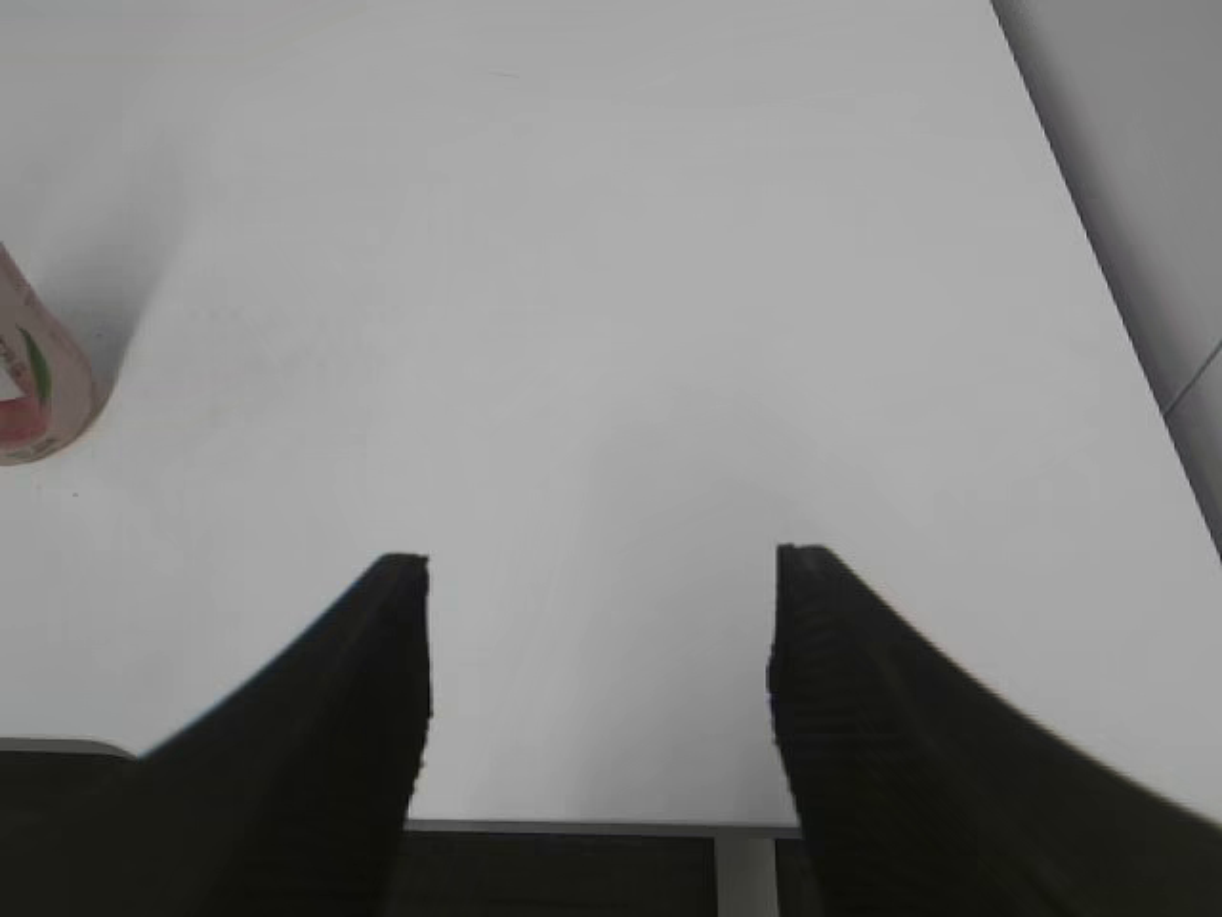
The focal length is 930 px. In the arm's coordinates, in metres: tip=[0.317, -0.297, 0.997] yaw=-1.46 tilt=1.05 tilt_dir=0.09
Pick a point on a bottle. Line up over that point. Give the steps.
Bottle: at (48, 390)
Going straight down, the gripper lands at: (564, 911)
Offset right in the image ≈ -0.216 m
Offset up in the image ≈ 0.191 m
Image right, in the arm's axes = (cos(yaw), sin(yaw)) = (cos(-1.46), sin(-1.46)) = (0.111, -0.994)
Image up, in the arm's axes = (-sin(yaw), cos(yaw)) = (0.994, 0.111)
Move = offset right × image right + offset up × image up = -0.216 × (0.111, -0.994) + 0.191 × (0.994, 0.111) = (0.166, 0.236) m
Target = tip + move = (0.317, -0.297) + (0.166, 0.236) = (0.483, -0.061) m
Length of the move = √(0.166² + 0.236²) = 0.289 m
Already lined up (within 0.02 m)? 0.289 ≥ 0.02, so no
